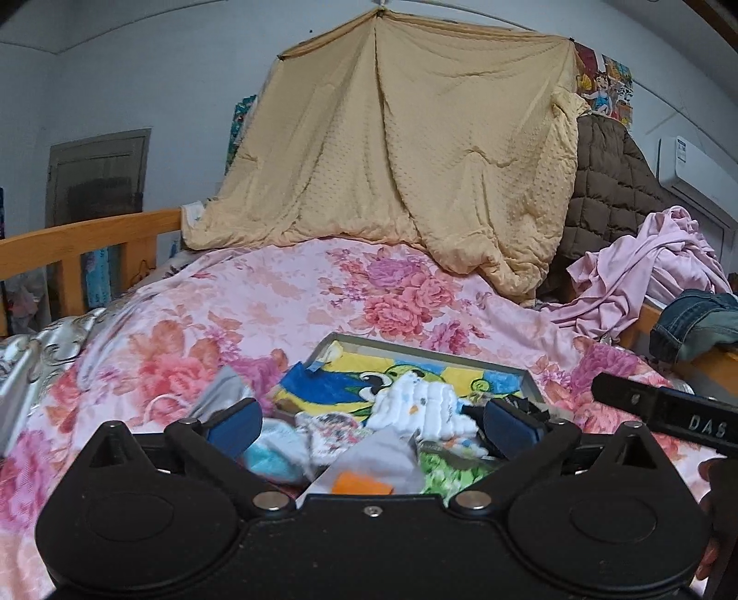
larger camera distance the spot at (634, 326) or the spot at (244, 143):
The spot at (244, 143).
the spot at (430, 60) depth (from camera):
107.4 cm.
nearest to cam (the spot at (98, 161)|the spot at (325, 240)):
The spot at (325, 240).
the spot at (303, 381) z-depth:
45.4 cm.
